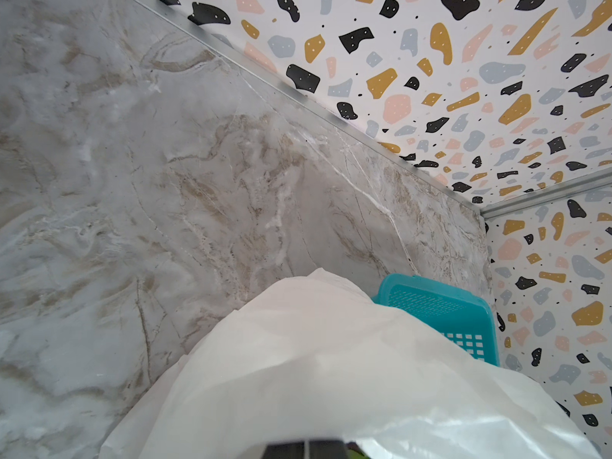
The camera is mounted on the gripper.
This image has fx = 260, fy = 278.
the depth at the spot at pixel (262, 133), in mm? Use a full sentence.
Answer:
The spot at pixel (262, 133) lies at roughly 365 mm from the camera.
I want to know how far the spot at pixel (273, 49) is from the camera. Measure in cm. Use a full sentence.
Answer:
From where the picture was taken, the spot at pixel (273, 49) is about 39.7 cm away.
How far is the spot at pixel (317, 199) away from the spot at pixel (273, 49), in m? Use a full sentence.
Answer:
Taking depth into account, the spot at pixel (317, 199) and the spot at pixel (273, 49) are 0.219 m apart.
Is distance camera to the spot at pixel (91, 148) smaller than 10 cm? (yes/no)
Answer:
No
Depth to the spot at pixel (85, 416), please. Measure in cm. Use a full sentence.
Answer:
In camera coordinates, the spot at pixel (85, 416) has a depth of 20.2 cm.
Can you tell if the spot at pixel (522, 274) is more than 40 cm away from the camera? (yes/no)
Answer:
Yes
